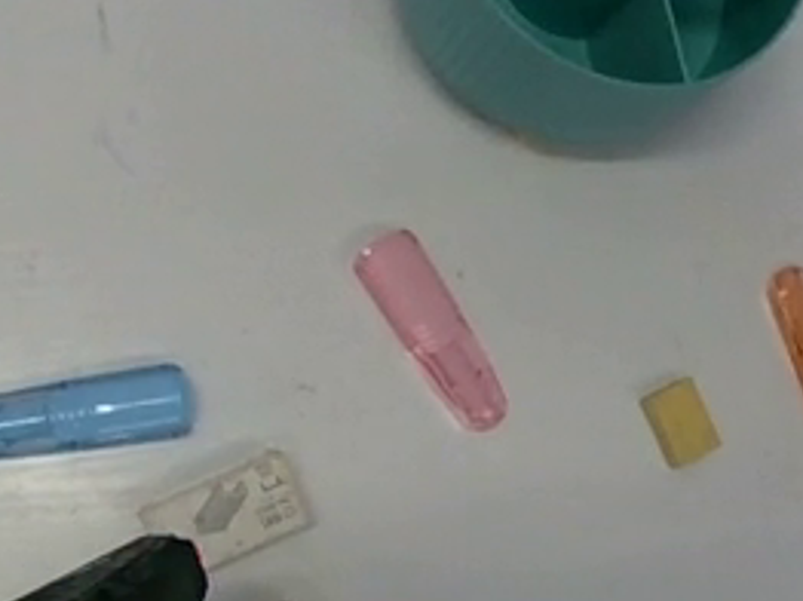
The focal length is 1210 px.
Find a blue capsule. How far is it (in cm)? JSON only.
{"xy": [124, 409], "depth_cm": 42.7}
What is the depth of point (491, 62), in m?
0.433
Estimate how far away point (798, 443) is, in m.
0.538
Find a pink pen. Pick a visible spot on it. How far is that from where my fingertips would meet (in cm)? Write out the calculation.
Where the fingertips would meet: at (515, 572), depth ~ 14.9 cm
Pink pen: at (396, 271), depth ~ 46.6 cm
Forward = object depth - fingertip depth = 46.6 - 14.9 = 31.7 cm
Right of the fingertips ~ -5.9 cm
Down from the fingertips ~ -8.1 cm
Total distance = sqrt(forward**2 + right**2 + down**2) = sqrt(31.7**2 + (-5.9)**2 + (-8.1)**2) = 33.2 cm
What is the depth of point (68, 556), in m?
0.429
